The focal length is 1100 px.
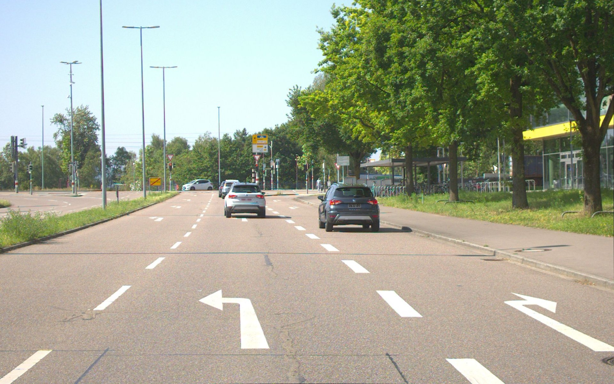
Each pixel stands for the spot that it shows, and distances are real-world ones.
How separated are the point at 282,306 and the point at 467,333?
2.73 metres

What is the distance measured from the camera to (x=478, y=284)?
16441 mm

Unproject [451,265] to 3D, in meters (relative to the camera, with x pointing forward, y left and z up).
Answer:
(20.06, -2.68, -1.41)

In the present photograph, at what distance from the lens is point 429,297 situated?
1438 cm

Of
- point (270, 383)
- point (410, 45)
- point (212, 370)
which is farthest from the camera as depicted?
point (410, 45)

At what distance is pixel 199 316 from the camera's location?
11969 millimetres

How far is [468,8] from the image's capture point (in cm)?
3811

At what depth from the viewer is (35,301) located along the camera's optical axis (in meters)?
13.5

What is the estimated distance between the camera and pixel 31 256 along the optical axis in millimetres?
21092

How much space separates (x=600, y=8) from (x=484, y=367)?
28.7 m

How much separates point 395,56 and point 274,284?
2914 cm

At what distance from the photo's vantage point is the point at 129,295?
1430 cm

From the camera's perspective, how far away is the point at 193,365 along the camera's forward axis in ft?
29.0

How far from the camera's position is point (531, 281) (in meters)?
17.0

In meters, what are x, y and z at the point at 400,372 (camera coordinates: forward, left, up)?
(8.68, -0.76, -1.45)

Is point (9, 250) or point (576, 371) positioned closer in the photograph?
point (576, 371)

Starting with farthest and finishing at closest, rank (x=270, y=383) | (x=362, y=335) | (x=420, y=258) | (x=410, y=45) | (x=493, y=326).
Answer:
(x=410, y=45), (x=420, y=258), (x=493, y=326), (x=362, y=335), (x=270, y=383)

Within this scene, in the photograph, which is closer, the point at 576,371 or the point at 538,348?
the point at 576,371

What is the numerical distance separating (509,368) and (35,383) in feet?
12.2

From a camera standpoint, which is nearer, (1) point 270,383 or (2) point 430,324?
(1) point 270,383

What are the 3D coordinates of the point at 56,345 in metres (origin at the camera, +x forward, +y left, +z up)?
(10.01, 2.27, -1.43)

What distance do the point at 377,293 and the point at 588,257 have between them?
684cm

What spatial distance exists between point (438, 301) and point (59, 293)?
196 inches
